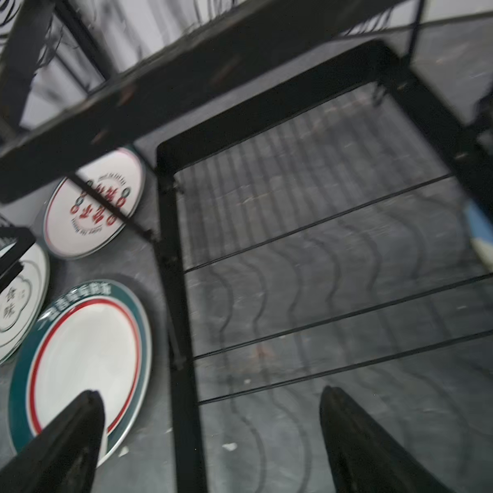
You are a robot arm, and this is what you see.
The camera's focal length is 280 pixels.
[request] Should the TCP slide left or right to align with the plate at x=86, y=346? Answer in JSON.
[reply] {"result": "left"}
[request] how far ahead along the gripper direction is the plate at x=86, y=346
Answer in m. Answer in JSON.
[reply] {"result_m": 0.198}
